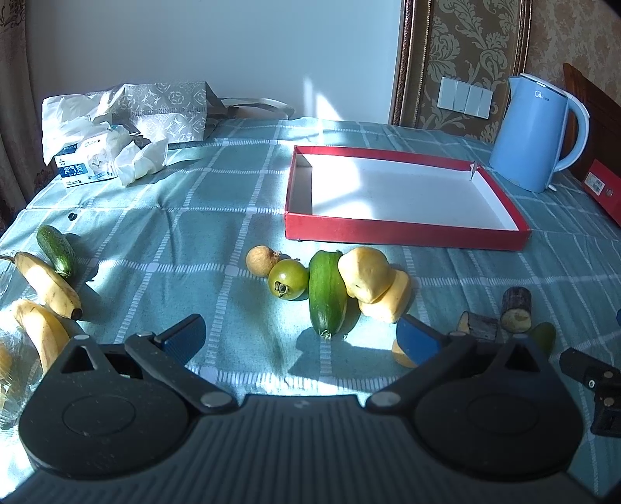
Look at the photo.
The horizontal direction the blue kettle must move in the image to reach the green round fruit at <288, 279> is left.
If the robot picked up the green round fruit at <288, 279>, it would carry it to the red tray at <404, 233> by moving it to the right in the frame.
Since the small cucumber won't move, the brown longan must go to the left in the image to meet it.
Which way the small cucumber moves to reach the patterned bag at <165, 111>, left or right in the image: right.
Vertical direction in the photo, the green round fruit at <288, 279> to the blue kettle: up.
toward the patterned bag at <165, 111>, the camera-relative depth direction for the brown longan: farther
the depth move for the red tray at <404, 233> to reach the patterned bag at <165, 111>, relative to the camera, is farther
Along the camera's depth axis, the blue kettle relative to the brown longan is farther.
